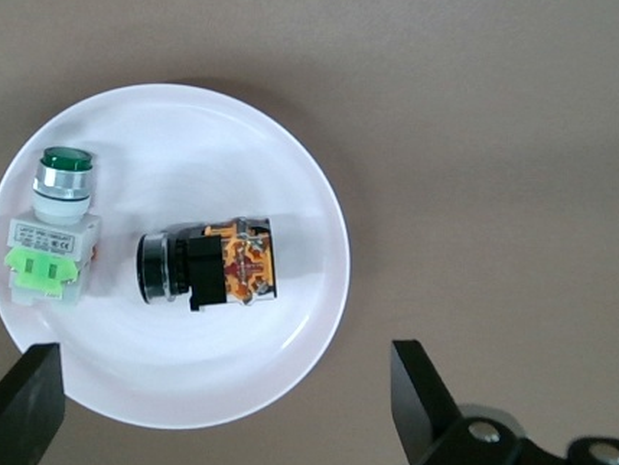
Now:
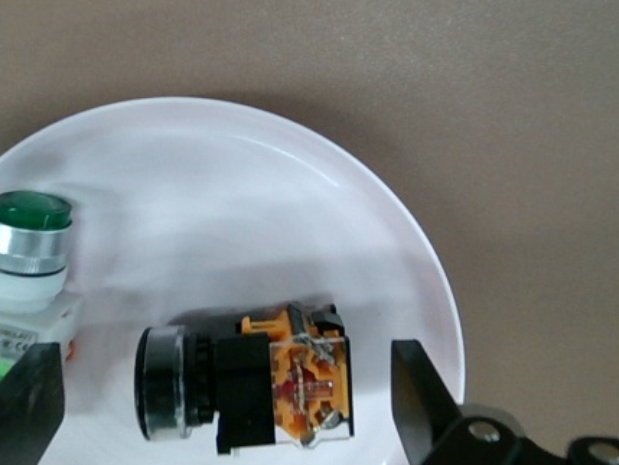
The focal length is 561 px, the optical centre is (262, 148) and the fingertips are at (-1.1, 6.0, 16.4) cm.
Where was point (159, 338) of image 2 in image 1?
[151, 241]
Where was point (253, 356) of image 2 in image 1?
[211, 247]
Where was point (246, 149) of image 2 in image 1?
[207, 117]
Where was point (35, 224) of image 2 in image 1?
[69, 167]
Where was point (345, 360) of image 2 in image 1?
[269, 249]
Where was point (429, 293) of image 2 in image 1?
[328, 210]
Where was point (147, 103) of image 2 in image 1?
[140, 88]
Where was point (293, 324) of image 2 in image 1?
[238, 228]
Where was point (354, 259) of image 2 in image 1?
[280, 187]
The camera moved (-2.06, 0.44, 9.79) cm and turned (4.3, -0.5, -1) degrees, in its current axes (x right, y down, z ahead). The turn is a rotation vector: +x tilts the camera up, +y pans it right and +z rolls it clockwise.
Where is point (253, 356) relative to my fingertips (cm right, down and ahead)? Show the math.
Same point in image 1: (211, 247)
Lens distortion: small
Without the rotation = (211, 247) rotated by (-4.3, 0.5, 1) degrees = (213, 290)
Disparity in y = 290 - 356 = -66 px
Pixels from centre = 290 - 148 = 142 px
Depth = (focal length * move down - pixels from centre * move ahead) / disparity = (561 * 0.44 - 142 * 9.79) / (-66) = (246.84 - 1390.18) / (-66) = -1143.34 / (-66) = 17.3 cm
Right of the camera = (x - centre x) * depth / focal length = (253 - 262) * 17.3 / 561 = -0.3 cm
Down from the camera = (y - centre y) * depth / focal length = (356 - 148) * 17.3 / 561 = 6.4 cm
From the fingertips = (right, down, depth) - fingertips = (-0.3, 6.4, 17.3) - (-1.1, 6.0, 16.4) = (0.8, 0.4, 0.9) cm
Between the fingers? maybe
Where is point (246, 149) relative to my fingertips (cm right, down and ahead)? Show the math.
Same point in image 1: (207, 117)
Lens distortion: small
Without the rotation = (207, 117) rotated by (-4.3, 0.5, 1) degrees = (212, 158)
Disparity in x = 212 - 246 = -34 px
Pixels from centre = 212 - 262 = -50 px
Depth = (focal length * move right - pixels from centre * move ahead) / disparity = (561 * (-2.06) - (-50) * 9.79) / (-34) = (-1155.66 - (-489.5)) / (-34) = -666.16 / (-34) = 19.6 cm
Right of the camera = (x - centre x) * depth / focal length = (246 - 262) * 19.6 / 561 = -0.6 cm
Down from the camera = (y - centre y) * depth / focal length = (149 - 148) * 19.6 / 561 = 0.0 cm
From the fingertips = (right, down, depth) - fingertips = (-0.6, 0.0, 19.6) - (-1.1, 6.0, 16.4) = (0.5, -6.0, 3.2) cm
Between the fingers? no
